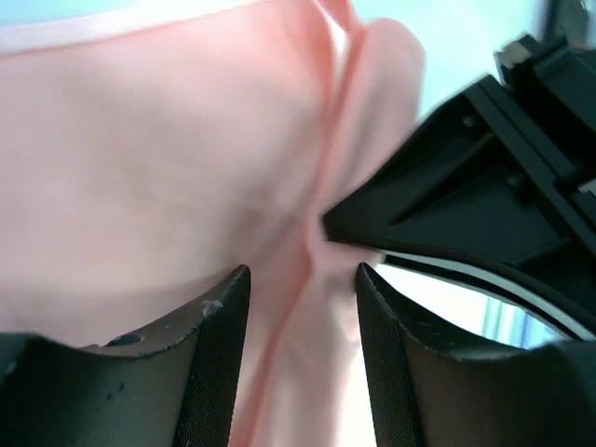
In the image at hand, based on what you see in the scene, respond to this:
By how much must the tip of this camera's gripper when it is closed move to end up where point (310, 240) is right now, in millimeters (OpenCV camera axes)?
(5, -11, 19)

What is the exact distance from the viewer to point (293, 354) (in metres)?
0.164

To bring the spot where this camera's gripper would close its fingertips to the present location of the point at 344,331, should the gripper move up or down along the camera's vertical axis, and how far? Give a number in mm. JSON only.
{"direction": "down", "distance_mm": 32}

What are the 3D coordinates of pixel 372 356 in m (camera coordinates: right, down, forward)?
(0.021, 0.040, 0.111)

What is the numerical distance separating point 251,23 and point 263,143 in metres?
0.049

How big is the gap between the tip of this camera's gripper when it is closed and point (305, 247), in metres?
0.021

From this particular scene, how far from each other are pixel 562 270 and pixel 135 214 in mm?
133

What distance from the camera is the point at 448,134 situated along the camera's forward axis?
5.46 inches

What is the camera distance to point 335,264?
6.58 inches

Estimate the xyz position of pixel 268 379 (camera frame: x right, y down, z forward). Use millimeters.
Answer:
(-15, 68, 160)

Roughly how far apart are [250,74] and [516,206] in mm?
111

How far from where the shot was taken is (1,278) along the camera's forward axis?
0.105 m

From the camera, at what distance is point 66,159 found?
0.113 metres

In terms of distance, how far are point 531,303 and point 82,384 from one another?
4.74 inches

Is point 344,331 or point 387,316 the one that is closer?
point 387,316

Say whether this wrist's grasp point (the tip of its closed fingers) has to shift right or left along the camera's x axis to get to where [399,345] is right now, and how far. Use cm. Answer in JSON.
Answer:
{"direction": "right", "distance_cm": 2.3}

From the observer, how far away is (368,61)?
176mm

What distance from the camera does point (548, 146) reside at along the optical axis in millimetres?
102

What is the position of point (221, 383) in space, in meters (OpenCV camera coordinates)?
(-0.023, 0.043, 0.100)

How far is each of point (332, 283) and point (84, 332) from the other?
0.324ft

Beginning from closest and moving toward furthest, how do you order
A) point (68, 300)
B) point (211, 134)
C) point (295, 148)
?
point (68, 300), point (211, 134), point (295, 148)

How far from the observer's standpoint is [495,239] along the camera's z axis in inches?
4.52

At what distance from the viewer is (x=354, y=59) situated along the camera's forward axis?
17.7 cm

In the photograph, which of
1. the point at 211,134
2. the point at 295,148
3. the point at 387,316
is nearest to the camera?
the point at 387,316

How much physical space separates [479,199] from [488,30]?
0.205 metres

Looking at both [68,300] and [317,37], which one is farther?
[317,37]
